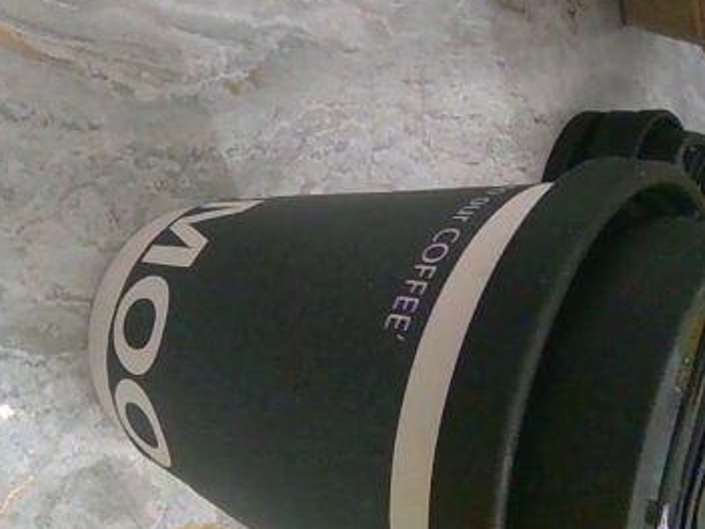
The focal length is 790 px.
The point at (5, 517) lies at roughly 16 cm from the camera.
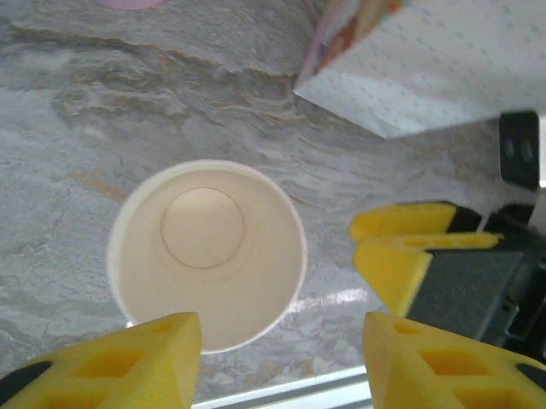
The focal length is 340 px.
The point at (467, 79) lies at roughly 20 cm from the camera.
